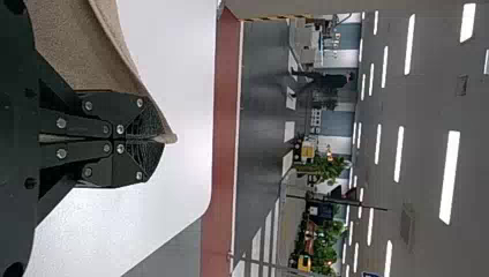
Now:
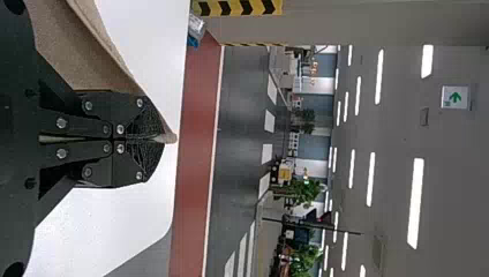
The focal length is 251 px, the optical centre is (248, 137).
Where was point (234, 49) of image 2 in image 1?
[254, 24]
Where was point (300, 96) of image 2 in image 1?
[322, 71]
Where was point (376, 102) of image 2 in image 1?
[405, 72]
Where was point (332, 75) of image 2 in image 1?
[356, 47]
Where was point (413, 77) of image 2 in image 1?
[450, 42]
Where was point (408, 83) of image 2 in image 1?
[444, 49]
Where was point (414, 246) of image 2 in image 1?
[447, 221]
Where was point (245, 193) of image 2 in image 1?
[268, 171]
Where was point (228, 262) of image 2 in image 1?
[255, 238]
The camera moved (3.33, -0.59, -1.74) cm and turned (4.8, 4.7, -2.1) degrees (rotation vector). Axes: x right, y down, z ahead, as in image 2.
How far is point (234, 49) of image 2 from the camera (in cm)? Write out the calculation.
In image 1: (254, 24)
Lens distortion: small
Corrected for the turn = (254, 24) rotated by (-4.8, -4.7, 2.1) degrees = (237, 48)
Disparity in x = 237 − 234 = 3 px, too small to triangulate
Depth by eye ≈ 366.8 cm
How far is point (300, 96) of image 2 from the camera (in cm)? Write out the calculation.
In image 1: (322, 71)
Lens distortion: small
Corrected for the turn = (322, 71) rotated by (-4.8, -4.7, 2.1) degrees = (301, 96)
Disparity in x = 301 − 300 = 1 px, too small to triangulate
Depth by eye ≈ 1343.1 cm
